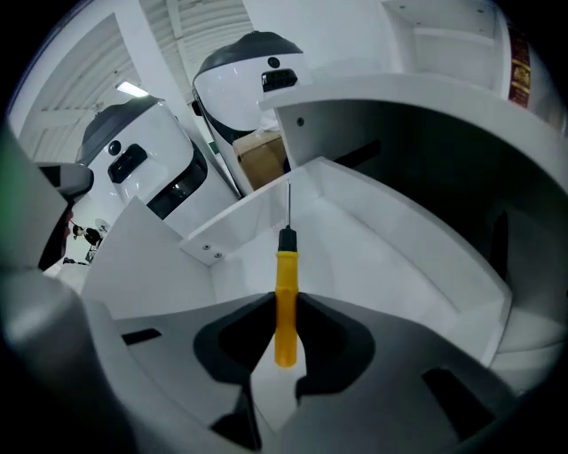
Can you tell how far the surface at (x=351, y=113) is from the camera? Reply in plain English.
The surface at (x=351, y=113) lies at roughly 20.3 cm from the camera.

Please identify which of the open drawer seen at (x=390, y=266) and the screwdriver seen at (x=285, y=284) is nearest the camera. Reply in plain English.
For the open drawer seen at (x=390, y=266) versus the screwdriver seen at (x=285, y=284), closer to the camera is the screwdriver.

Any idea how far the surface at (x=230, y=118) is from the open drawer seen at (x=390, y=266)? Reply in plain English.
A string stretched from the surface at (x=230, y=118) to the open drawer seen at (x=390, y=266) would measure 68.4 cm.

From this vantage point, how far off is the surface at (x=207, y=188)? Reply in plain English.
The surface at (x=207, y=188) has a depth from the camera of 56.9 cm.

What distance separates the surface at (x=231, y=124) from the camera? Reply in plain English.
The surface at (x=231, y=124) has a depth from the camera of 46.2 cm.

